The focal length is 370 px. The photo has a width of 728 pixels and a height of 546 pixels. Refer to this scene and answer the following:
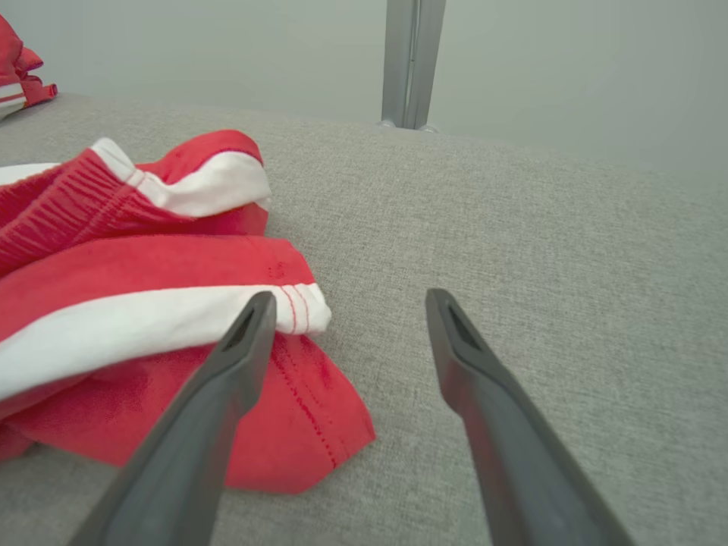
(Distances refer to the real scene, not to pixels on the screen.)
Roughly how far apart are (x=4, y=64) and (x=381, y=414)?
44.1cm

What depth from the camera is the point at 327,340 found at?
0.525ft

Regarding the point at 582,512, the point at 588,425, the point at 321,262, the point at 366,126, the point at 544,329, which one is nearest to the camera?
the point at 582,512

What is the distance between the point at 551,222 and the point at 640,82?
0.418 meters

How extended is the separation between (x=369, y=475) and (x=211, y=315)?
0.075 m

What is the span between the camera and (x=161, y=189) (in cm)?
12.8

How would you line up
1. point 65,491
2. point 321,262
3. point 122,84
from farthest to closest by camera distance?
1. point 122,84
2. point 321,262
3. point 65,491

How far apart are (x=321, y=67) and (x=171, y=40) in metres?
0.277

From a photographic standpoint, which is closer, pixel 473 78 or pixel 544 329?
pixel 544 329

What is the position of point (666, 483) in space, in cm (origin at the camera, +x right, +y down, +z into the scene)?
(10.3, 7.1, 13.0)

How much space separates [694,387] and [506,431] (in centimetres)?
13.5

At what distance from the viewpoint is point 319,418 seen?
0.391 ft

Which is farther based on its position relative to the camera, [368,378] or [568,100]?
[568,100]

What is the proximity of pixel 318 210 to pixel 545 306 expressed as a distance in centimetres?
13.0

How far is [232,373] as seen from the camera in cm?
7.7

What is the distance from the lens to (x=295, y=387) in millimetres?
119

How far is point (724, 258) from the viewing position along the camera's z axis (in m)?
0.214

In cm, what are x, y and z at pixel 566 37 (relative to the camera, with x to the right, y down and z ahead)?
(25.4, -29.6, 47.8)

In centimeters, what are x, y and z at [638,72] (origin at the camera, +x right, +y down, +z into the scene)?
(34.6, -25.3, 48.3)

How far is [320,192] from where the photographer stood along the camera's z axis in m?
0.236

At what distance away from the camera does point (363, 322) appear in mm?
167

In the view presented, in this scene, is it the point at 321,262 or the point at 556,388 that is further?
the point at 321,262

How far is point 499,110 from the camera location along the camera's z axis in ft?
1.834
